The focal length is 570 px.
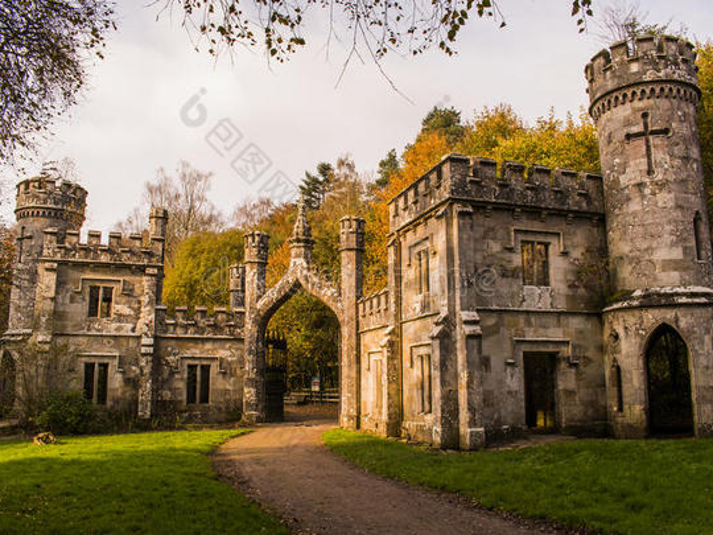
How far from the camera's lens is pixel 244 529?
7.88 metres

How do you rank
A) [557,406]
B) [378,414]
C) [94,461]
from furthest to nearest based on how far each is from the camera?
[378,414] → [557,406] → [94,461]

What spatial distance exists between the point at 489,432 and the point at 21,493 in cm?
1016

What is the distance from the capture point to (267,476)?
12.5 metres

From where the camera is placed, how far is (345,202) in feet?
123

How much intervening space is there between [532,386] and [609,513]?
12381 mm

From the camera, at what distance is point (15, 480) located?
418 inches

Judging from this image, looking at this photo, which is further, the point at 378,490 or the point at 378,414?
the point at 378,414

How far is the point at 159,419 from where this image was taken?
22.9 meters

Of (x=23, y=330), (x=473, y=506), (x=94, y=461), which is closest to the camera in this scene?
(x=473, y=506)

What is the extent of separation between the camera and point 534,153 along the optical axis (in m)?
24.3

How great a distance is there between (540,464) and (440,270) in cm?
601

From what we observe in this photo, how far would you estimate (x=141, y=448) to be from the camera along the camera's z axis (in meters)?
15.7

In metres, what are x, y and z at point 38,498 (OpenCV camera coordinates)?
(-5.17, 3.76, 9.27)

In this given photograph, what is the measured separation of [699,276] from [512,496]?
8776mm

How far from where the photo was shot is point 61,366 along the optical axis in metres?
22.3

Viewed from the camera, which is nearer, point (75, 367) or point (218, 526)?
point (218, 526)

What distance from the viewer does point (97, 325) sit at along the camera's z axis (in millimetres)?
23156

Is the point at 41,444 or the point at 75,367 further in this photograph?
the point at 75,367

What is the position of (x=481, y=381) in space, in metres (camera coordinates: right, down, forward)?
(3.14, 2.86, 14.34)

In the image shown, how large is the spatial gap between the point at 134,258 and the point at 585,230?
17639 millimetres

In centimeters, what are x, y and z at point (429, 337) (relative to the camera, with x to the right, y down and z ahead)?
(197, 188, 1531)

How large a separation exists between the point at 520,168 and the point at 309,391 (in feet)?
78.8
